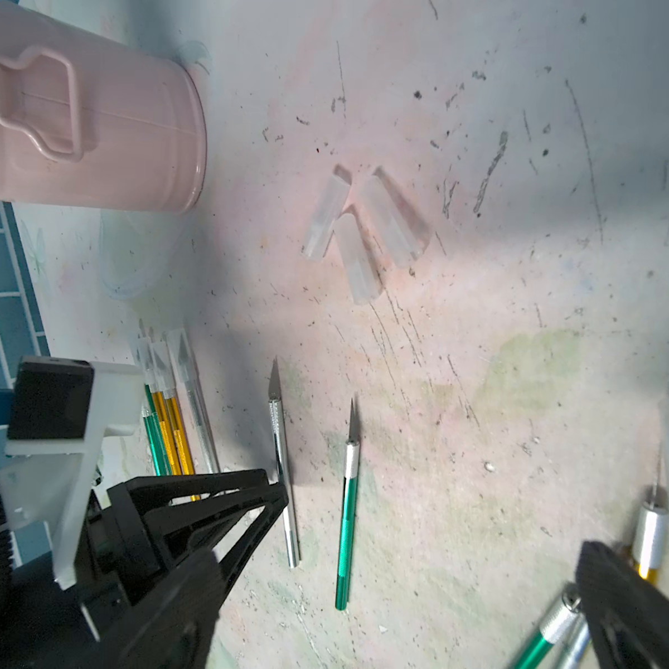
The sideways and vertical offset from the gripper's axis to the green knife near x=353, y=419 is 21 mm left and 40 mm down.
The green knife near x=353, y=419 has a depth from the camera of 211 mm.
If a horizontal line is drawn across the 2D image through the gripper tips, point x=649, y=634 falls below it.
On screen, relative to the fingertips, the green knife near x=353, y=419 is higher.
